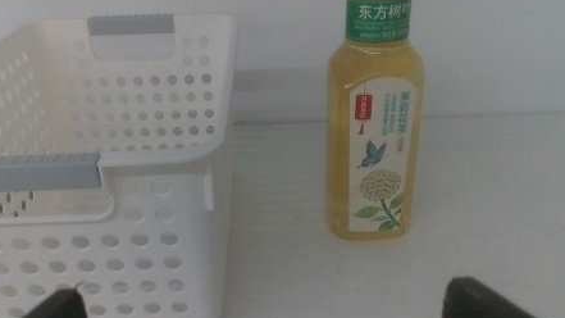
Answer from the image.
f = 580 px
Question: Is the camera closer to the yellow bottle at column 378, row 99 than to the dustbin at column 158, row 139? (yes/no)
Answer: Yes.

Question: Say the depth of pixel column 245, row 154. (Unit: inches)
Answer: Looks like 22.8 in.

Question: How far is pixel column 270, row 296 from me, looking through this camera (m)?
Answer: Approximately 0.387 m.

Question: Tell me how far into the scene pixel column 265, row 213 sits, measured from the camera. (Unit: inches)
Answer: Pixel column 265, row 213 sits about 18.9 in away.

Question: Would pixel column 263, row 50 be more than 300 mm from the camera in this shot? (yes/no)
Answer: Yes.

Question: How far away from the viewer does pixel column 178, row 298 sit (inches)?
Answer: Roughly 12.0 in.

